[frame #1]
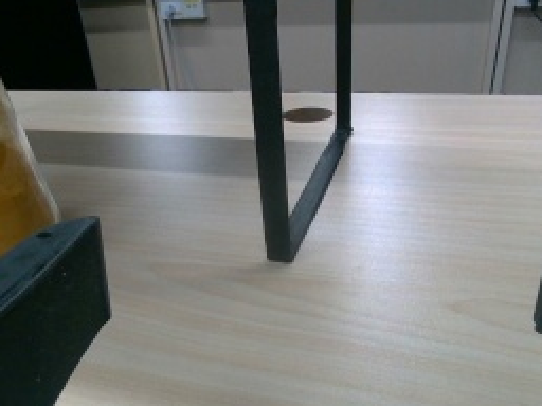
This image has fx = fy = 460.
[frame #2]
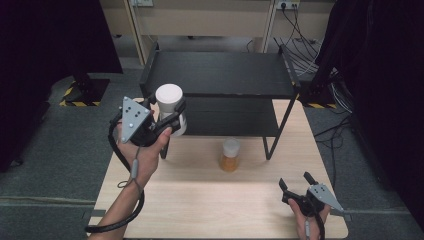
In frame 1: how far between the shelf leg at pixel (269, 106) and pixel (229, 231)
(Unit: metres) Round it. 0.11
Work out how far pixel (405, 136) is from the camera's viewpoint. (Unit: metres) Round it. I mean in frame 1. 0.47
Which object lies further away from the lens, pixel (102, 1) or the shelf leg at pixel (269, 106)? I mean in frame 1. pixel (102, 1)
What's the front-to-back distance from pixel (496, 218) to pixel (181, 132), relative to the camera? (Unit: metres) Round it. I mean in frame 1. 0.20
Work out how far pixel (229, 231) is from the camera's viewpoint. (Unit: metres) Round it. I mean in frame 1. 0.32
